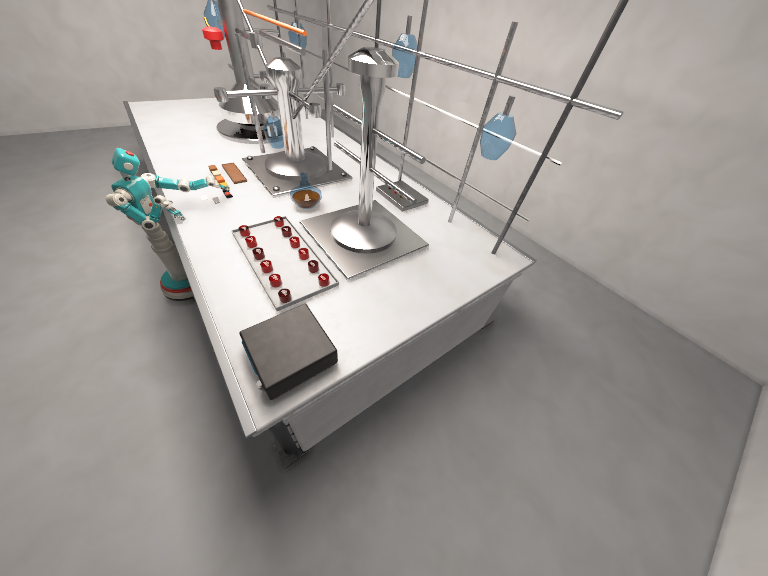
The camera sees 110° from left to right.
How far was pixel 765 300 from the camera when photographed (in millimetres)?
2413

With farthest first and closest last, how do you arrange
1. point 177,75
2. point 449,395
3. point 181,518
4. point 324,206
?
point 177,75 > point 324,206 > point 449,395 > point 181,518

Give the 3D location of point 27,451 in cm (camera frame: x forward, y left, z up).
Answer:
(171.6, 225.1, -103.2)

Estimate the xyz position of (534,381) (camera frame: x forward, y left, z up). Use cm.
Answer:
(240.9, -133.4, -82.9)

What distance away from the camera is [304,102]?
2115 millimetres

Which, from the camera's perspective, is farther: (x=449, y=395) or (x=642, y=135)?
(x=642, y=135)

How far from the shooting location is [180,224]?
2048 millimetres

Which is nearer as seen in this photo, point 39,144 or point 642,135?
point 642,135

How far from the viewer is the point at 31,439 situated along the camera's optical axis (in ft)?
5.773

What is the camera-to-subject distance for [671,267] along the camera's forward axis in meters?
2.831

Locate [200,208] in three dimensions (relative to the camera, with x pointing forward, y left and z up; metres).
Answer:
(2.208, 1.491, 0.646)

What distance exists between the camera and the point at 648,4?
2315mm

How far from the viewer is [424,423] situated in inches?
81.69

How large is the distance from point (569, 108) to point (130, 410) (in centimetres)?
337.0

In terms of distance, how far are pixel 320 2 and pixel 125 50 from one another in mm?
3748

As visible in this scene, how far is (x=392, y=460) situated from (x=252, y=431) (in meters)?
1.121

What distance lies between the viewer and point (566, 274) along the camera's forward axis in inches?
136.68

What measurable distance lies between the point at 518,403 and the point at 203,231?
2.830 metres

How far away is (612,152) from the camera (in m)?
2.861

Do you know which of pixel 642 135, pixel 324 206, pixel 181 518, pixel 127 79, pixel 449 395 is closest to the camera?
pixel 181 518

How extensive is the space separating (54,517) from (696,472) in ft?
13.886

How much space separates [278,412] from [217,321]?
25.76 inches

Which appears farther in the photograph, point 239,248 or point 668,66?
point 668,66
